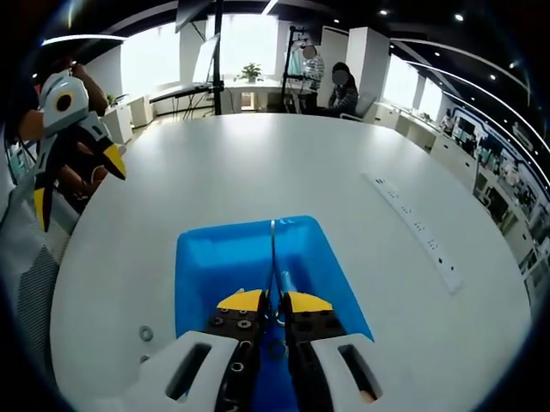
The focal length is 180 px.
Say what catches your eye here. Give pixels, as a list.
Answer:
- tweezers (273, 249)

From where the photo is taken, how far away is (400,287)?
0.16 metres

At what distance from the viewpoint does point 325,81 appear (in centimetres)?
296.5

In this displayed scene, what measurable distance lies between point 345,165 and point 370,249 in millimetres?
216

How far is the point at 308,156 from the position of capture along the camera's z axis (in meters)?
0.37

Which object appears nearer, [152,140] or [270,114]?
[152,140]

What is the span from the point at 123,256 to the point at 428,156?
39.44 inches

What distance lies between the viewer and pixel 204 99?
312.0 cm

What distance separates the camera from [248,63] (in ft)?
7.26

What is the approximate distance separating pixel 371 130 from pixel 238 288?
0.77 meters

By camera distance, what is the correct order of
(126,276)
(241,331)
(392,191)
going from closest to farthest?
(241,331), (126,276), (392,191)

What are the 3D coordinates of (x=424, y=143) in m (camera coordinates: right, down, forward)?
(2.421, -1.078, 2.070)

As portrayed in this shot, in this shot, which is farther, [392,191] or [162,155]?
[162,155]

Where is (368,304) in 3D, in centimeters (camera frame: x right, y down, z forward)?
(9.5, 9.7, 15.1)

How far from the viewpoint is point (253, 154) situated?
14.12 inches

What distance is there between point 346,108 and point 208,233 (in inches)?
81.18

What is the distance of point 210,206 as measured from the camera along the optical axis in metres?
0.24

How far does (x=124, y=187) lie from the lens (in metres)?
0.25
